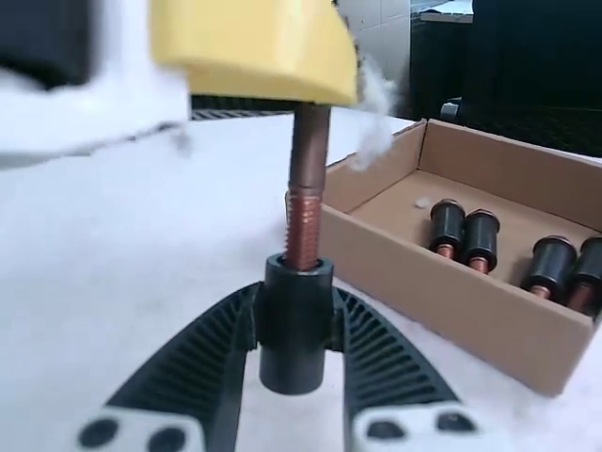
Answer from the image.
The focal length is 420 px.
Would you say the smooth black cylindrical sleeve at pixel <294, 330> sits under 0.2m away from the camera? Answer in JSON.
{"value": true}
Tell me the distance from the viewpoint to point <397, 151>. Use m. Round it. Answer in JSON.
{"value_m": 0.33}
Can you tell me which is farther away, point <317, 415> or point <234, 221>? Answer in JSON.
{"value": "point <234, 221>"}
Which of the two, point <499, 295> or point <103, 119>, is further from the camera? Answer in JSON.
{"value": "point <499, 295>"}
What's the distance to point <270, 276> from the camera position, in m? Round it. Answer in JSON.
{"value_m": 0.12}
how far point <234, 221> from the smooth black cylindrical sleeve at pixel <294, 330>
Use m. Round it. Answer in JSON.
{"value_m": 0.20}
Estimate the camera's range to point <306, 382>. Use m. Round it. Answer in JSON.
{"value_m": 0.12}
